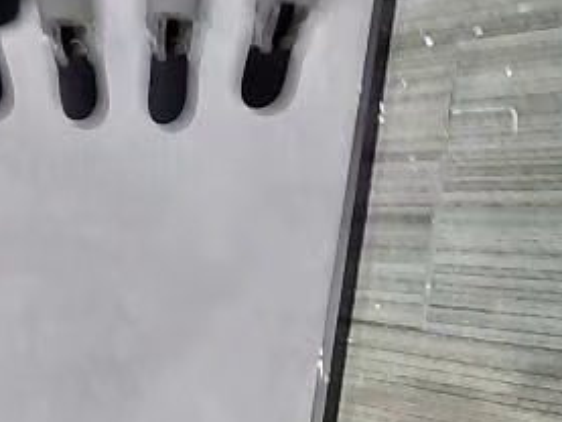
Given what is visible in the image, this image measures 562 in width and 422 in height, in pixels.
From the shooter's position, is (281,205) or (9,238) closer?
(9,238)

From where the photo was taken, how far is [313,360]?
653 millimetres

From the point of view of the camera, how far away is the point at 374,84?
76.2 centimetres

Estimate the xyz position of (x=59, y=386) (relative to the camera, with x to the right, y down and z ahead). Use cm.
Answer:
(-12.5, 10.1, 34.5)

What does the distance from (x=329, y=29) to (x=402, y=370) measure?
1.165 feet

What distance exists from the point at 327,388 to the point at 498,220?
243mm

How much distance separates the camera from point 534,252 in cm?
71.1

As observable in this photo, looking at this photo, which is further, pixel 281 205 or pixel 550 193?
pixel 550 193

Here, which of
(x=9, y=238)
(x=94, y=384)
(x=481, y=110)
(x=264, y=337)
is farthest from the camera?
(x=481, y=110)

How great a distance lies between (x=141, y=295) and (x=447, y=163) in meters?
0.458

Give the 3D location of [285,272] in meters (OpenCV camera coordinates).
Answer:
(0.003, 0.056, 0.594)

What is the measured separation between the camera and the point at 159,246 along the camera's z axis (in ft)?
1.403

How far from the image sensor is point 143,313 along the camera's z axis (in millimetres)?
415

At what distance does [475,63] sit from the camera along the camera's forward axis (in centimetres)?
79.9

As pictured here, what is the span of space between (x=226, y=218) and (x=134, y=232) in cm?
11.2

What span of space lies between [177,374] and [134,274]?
0.302ft

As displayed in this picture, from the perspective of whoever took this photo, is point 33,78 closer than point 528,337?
Yes

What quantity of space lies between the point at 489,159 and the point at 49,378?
558mm

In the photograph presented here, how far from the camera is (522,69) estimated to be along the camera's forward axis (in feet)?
2.545

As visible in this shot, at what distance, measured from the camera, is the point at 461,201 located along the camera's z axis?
0.753 m

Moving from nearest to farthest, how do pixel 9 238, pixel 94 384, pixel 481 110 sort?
1. pixel 9 238
2. pixel 94 384
3. pixel 481 110

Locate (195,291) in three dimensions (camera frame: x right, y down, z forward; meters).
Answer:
(-0.061, 0.058, 0.468)

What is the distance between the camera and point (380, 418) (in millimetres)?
710
